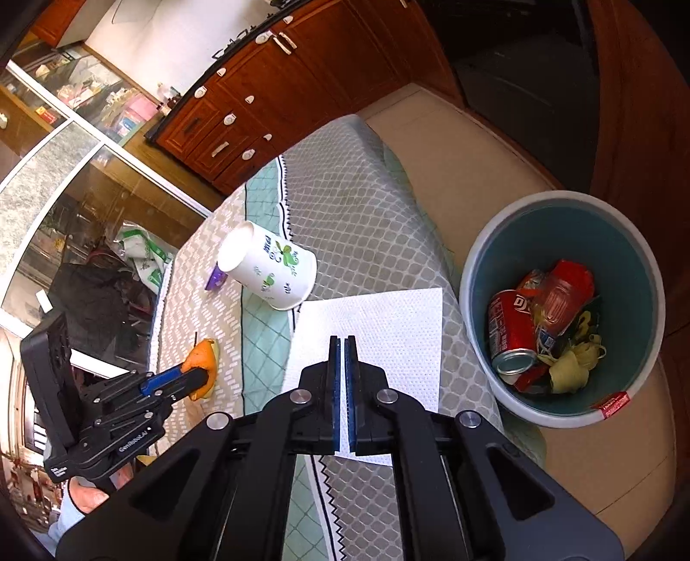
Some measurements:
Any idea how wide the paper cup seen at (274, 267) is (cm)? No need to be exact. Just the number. 6
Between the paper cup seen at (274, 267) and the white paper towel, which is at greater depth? paper cup
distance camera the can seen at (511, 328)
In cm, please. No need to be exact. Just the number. 25
